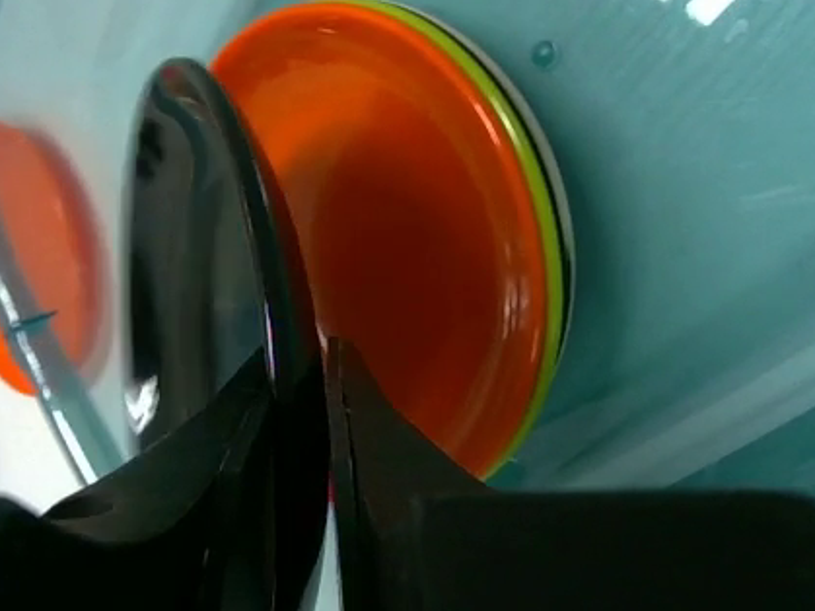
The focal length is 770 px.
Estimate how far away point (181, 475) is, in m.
0.083
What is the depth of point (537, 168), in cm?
17.7
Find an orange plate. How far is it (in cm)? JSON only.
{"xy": [401, 179], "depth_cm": 20.1}
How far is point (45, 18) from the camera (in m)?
0.372
